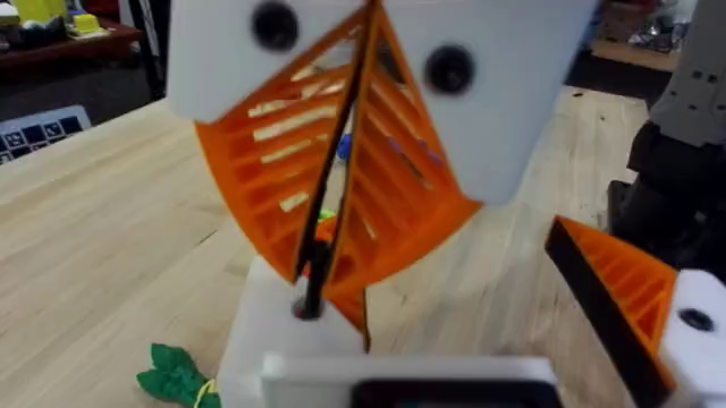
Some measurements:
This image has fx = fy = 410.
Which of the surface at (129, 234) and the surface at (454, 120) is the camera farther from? the surface at (129, 234)
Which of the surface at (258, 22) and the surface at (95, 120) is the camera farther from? the surface at (95, 120)
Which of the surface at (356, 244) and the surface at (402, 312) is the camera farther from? the surface at (402, 312)
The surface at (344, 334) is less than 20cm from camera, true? yes
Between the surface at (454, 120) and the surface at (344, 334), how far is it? 7.5cm
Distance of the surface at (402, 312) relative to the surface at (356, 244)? 23.7cm
